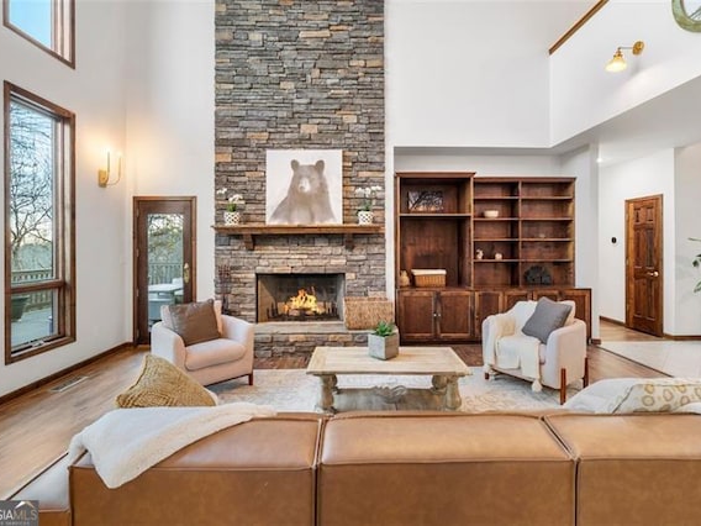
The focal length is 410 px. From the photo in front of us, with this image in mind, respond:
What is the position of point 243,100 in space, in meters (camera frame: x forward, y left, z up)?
(5.48, 1.42, 2.16)

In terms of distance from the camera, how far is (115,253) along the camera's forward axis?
5.27 meters

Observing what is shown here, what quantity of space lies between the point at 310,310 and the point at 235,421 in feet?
15.2

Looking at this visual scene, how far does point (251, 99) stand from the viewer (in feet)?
18.0

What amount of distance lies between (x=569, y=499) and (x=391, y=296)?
4517 mm

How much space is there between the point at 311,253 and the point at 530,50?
13.3 ft

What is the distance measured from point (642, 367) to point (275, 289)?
4560mm

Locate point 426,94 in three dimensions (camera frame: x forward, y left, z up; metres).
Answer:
(5.54, -1.03, 2.28)

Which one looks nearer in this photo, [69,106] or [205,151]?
[69,106]

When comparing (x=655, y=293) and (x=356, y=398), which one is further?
(x=655, y=293)

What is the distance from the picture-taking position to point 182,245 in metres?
5.59

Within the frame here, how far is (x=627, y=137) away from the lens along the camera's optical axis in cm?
513

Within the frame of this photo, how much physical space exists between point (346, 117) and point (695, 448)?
5.16 metres

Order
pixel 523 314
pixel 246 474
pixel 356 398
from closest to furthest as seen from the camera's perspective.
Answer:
pixel 246 474 → pixel 356 398 → pixel 523 314

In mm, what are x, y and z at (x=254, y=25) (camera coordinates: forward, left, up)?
(5454, 1265, 3148)

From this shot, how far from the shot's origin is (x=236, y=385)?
397cm

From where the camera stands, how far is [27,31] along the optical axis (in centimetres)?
388

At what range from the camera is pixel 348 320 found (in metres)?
5.34

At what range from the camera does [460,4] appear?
5478mm

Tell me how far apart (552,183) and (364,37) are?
3.36 metres

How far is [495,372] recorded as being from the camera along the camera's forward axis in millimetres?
4083

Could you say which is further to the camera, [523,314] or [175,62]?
[175,62]

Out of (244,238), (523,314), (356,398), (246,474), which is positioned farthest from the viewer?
(244,238)
